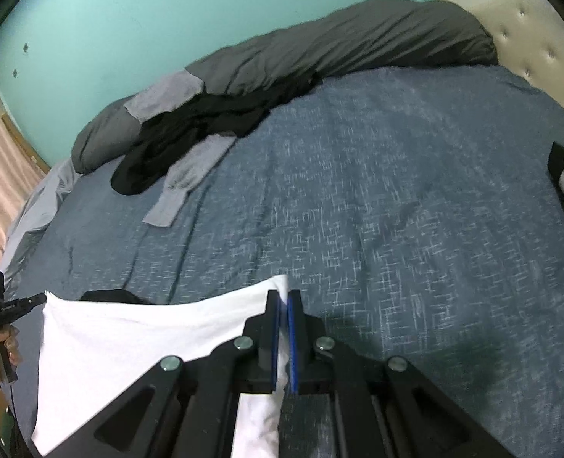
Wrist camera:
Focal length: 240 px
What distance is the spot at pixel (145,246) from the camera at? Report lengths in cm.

31.5 centimeters

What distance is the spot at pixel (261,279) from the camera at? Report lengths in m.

0.219 meters

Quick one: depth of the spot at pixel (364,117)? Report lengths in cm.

35.9 centimeters

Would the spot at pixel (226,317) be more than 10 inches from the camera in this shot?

no

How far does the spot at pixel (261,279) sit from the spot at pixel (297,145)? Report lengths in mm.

232 millimeters

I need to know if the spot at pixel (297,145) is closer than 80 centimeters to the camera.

yes

